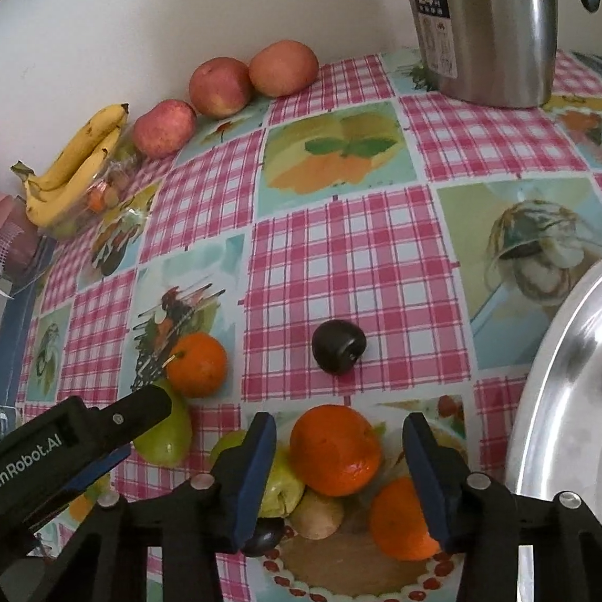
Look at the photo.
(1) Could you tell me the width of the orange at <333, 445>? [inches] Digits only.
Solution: 1.5
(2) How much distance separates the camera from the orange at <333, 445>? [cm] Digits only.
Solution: 11.9
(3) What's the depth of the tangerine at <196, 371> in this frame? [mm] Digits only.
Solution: 160
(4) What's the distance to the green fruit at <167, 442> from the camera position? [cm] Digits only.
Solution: 15.0
